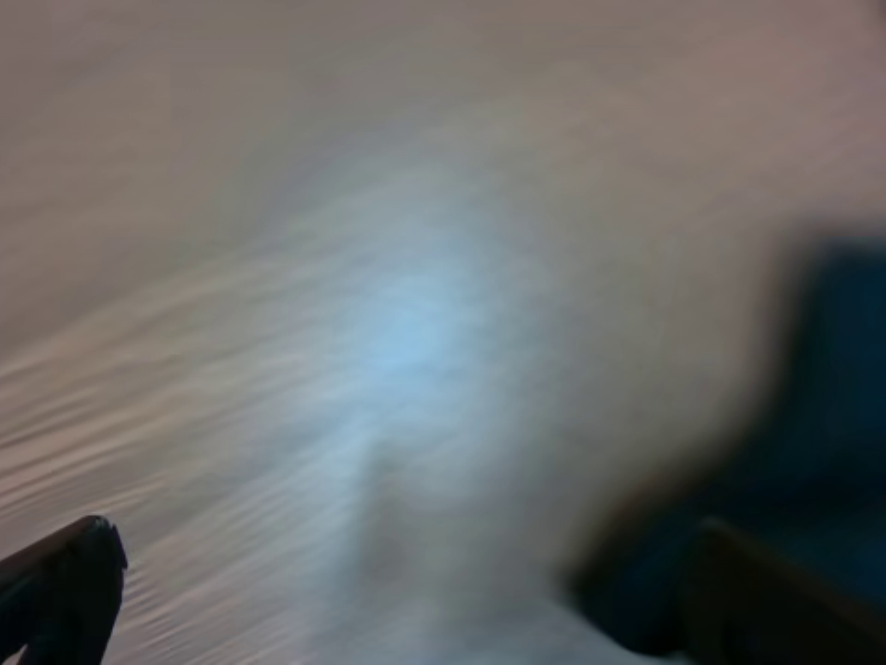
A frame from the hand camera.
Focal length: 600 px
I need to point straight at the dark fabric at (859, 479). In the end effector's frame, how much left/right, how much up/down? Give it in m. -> 0.152m to the right, then 0.056m down
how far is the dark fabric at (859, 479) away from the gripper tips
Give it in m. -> 0.184m
